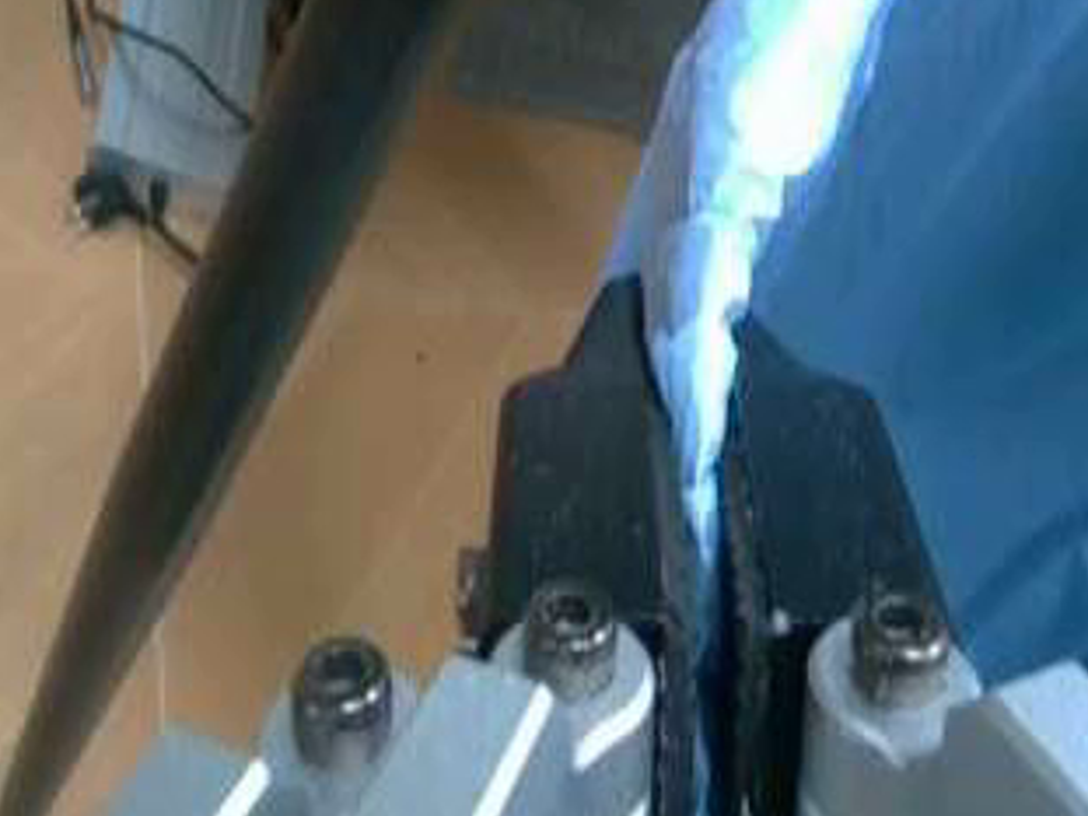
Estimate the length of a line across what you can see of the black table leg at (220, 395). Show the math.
Real size ~ 4.5 cm
Opposite edges: (156, 368), (262, 413)
Apparent size = sqrt((262 - 156)**2 + (413 - 368)**2) = 115 px
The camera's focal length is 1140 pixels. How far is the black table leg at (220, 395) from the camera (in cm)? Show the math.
Distance = focal length * real size / apparent size = 1140 * 4.5 / 115 = 44.6 cm
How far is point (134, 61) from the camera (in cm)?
101.0
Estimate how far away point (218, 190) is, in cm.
101.3
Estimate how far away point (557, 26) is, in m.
1.22
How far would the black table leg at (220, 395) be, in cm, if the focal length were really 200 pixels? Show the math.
Distance = focal length * real size / apparent size = 200 * 4.5 / 115 = 7.8 cm
